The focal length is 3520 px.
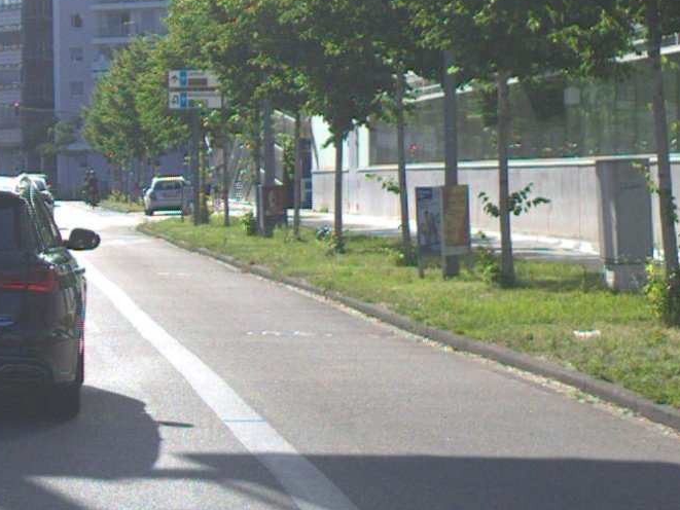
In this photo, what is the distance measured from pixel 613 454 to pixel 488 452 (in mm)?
659

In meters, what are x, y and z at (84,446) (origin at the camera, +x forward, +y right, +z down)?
(18.54, -1.34, 1.00)

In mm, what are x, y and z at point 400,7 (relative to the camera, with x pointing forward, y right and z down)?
(49170, 840, -3417)

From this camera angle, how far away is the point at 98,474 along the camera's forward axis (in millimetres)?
16872

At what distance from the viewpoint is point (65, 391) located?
66.3 ft

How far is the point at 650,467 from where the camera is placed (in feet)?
59.2

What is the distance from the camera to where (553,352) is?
27.6 m

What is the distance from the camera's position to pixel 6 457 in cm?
1780

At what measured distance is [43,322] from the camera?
19349 millimetres

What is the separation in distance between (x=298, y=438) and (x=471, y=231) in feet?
84.6

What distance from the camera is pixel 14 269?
19.2 m

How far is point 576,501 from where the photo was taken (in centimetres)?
1613

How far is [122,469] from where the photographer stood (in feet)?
56.8

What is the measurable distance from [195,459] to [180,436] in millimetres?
1369

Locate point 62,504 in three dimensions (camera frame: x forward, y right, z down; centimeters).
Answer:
(1558, -123, 110)
